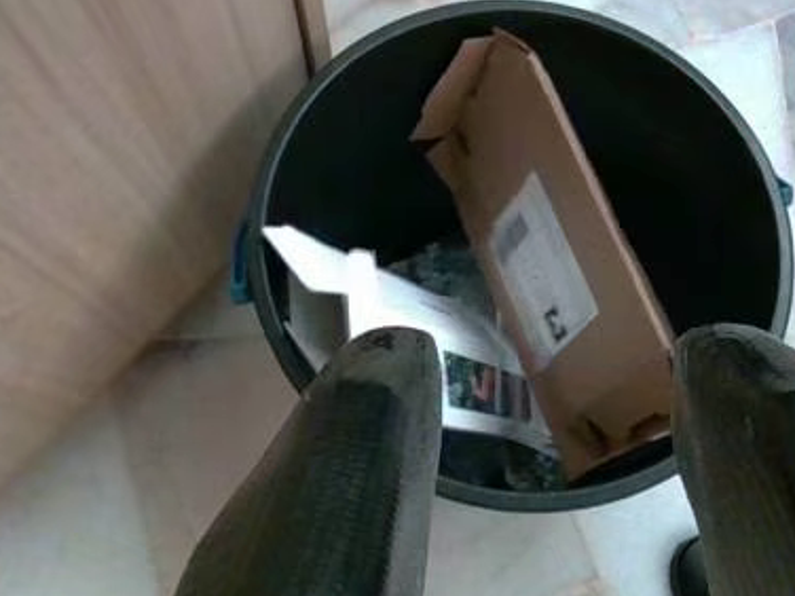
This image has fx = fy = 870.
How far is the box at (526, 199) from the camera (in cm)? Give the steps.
True span ~ 25.3 cm
Edges: (459, 53), (638, 445)
Span in the image = sqrt((638 - 459)**2 + (445 - 53)**2) = 431 px
Depth = focal length * true span / span in the image = 870 * 25.3 / 431 = 51.1 cm
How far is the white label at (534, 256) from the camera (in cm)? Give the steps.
True span ~ 9.4 cm
Edges: (512, 200), (568, 341)
Span in the image = sqrt((568 - 512)**2 + (341 - 200)**2) = 152 px
Depth = focal length * true span / span in the image = 870 * 9.4 / 152 = 53.8 cm
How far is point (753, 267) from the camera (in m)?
0.49
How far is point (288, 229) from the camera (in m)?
0.43
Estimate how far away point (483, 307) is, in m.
0.64
